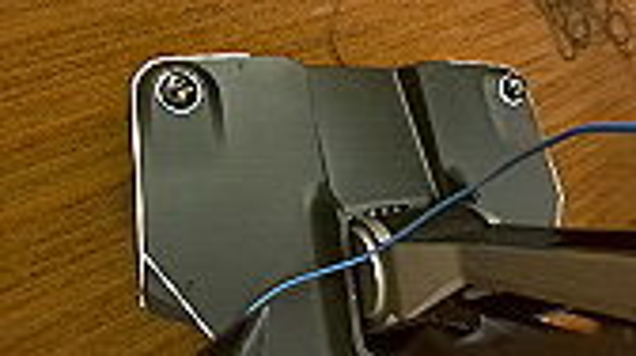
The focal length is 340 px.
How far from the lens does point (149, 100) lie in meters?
0.40

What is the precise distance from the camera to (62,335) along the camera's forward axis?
587 mm

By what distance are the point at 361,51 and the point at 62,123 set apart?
655mm

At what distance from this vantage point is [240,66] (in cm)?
45.1

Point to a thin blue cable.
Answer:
[444,202]

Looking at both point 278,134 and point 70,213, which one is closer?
point 278,134

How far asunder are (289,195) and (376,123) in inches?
7.89

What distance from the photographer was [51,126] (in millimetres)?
618

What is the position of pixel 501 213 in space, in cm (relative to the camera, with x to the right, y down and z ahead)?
(29.2, 5.7, 54.5)

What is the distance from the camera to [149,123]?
40.0 centimetres

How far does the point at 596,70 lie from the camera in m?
1.21

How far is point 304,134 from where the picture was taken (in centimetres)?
44.9

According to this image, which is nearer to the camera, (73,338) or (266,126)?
(266,126)

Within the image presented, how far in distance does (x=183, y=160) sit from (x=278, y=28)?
506mm

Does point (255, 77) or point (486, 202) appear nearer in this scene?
point (255, 77)

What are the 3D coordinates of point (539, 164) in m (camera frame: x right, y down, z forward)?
(0.383, -0.023, 0.593)

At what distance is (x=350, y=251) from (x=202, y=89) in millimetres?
266

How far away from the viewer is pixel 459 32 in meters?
0.99

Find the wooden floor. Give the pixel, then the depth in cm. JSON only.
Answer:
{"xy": [66, 142], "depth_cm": 62.2}
